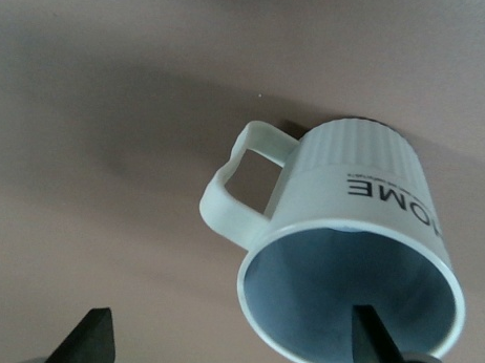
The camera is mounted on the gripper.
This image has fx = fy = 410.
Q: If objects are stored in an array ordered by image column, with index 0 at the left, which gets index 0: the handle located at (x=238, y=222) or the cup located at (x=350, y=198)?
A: the handle
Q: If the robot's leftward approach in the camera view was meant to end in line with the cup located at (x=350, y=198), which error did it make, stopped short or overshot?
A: overshot
